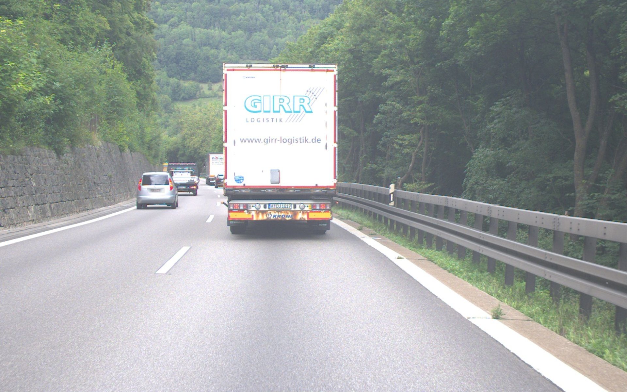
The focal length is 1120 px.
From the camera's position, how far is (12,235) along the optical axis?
26128mm

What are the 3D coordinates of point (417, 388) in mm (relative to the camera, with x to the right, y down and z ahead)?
(773, 1416, 8131)

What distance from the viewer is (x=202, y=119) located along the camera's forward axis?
24.1m

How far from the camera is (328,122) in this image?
24287 millimetres

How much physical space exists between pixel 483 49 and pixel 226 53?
14.6 meters

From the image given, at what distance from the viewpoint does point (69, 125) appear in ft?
131

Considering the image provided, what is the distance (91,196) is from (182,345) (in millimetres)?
33006

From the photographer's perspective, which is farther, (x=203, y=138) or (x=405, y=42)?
(x=405, y=42)

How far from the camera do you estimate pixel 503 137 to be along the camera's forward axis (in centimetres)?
4004

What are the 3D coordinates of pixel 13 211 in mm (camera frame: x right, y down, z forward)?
(-7739, 508, 29063)

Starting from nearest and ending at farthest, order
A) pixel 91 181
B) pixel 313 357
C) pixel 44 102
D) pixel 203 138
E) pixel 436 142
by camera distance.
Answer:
pixel 313 357 → pixel 203 138 → pixel 44 102 → pixel 91 181 → pixel 436 142

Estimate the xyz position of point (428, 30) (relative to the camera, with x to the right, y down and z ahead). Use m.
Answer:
(4.92, -6.71, 46.95)

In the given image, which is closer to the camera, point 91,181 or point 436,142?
point 91,181

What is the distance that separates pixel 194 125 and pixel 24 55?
31.7 ft

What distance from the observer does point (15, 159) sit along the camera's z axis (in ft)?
101

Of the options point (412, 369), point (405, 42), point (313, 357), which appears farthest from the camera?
point (405, 42)

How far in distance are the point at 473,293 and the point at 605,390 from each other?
22.7 ft

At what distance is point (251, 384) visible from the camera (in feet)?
26.8

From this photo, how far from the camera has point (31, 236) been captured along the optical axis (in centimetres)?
2560

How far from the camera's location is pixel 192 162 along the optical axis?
3013 inches

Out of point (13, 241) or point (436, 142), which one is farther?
point (436, 142)

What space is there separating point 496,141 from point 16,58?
17433mm

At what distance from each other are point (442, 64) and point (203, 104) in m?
28.2
